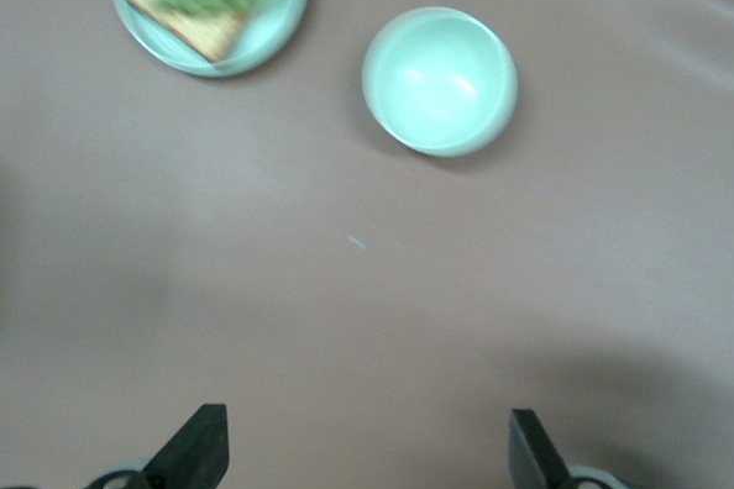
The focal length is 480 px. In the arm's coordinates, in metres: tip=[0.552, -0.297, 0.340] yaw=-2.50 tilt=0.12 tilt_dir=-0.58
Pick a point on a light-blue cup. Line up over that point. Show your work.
Light-blue cup: at (440, 84)
Going straight down, the gripper lands at: (404, 320)
Gap right in the picture ≈ 0.043 m
Gap up in the picture ≈ 0.241 m
Picture right, in the arm's axes = (cos(yaw), sin(yaw)) = (cos(-2.50), sin(-2.50)) = (-0.801, -0.598)
Picture up, in the arm's axes = (-sin(yaw), cos(yaw)) = (0.598, -0.801)
Move = gap right × picture right + gap up × picture up = 0.043 × (-0.801, -0.598) + 0.241 × (0.598, -0.801) = (0.110, -0.219) m
Target = tip + move = (0.552, -0.297) + (0.110, -0.219) = (0.662, -0.516) m
Distance to move = √(0.110² + (-0.219)²) = 0.245 m
Lined up to begin with (within 0.02 m)? 0.245 ≥ 0.02, so no
